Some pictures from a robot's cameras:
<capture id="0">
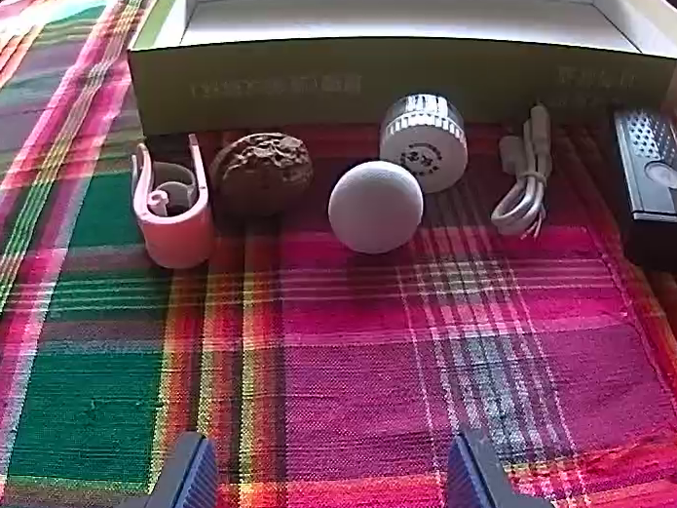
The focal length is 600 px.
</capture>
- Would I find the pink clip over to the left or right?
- Left
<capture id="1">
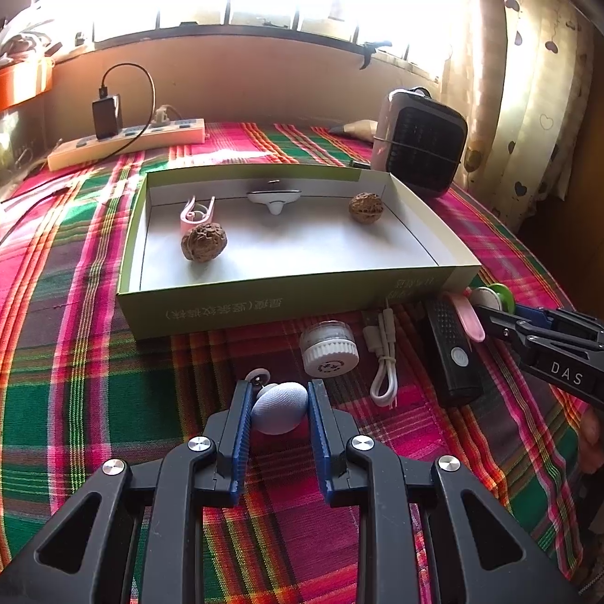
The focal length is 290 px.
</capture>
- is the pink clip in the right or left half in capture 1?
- Right
